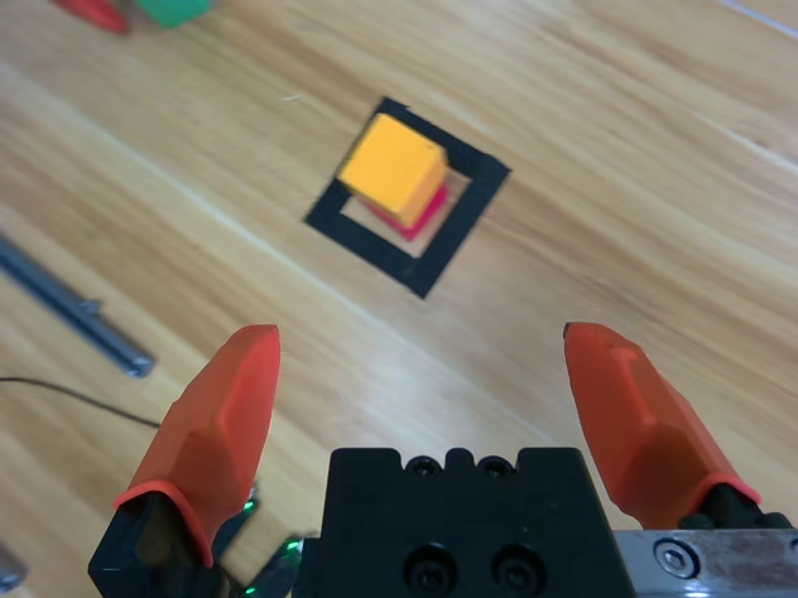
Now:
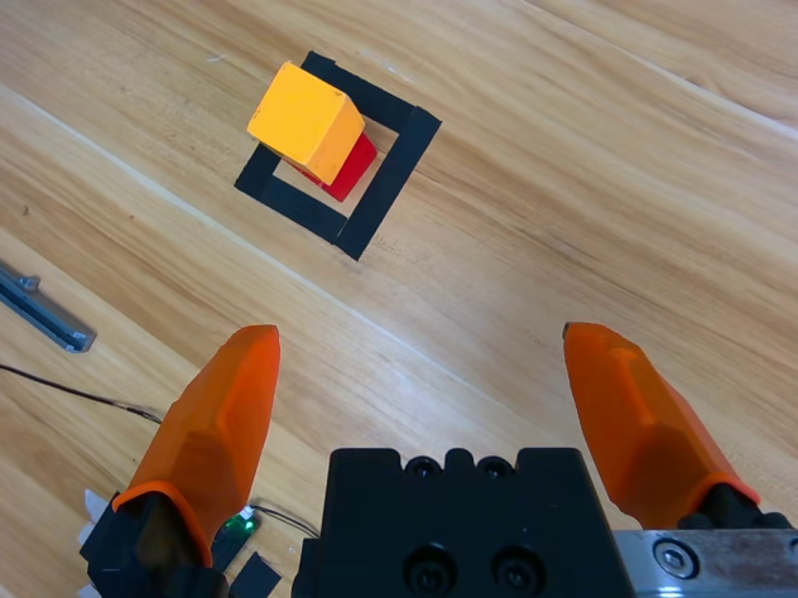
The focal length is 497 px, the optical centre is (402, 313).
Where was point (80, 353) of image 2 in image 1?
[139, 379]
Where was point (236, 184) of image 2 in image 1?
[305, 220]
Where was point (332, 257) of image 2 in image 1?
[398, 296]
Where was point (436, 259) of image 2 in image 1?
[502, 302]
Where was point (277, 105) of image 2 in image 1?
[370, 153]
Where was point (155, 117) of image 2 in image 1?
[227, 151]
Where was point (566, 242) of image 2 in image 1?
[631, 292]
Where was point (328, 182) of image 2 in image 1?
[409, 226]
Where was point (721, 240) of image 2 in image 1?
[784, 296]
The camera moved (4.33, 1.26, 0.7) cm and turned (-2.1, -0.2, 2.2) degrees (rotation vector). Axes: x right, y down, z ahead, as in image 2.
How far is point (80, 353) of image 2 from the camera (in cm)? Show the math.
In image 1: (139, 379)
Lens distortion: small
Without the rotation = (139, 379) rotated by (2.1, 0.2, -2.2) degrees = (145, 370)
Disparity in x = 145 - 80 = 65 px
Pixels from centre = 145 - 402 = -257 px
Depth = (focal length * move right - pixels from centre * move ahead) / disparity = (497 * 4.33 - (-257) * 0.7) / 65 = (2152.01 - (-179.9)) / 65 = 2331.91 / 65 = 35.9 cm
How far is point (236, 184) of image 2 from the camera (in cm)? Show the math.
In image 1: (305, 220)
Lens distortion: small
Without the rotation = (305, 220) rotated by (2.1, 0.2, -2.2) degrees = (302, 205)
Disparity in x = 302 - 236 = 66 px
Pixels from centre = 302 - 402 = -100 px
Depth = (focal length * move right - pixels from centre * move ahead) / disparity = (497 * 4.33 - (-100) * 0.7) / 66 = (2152.01 - (-70)) / 66 = 2222.01 / 66 = 33.7 cm
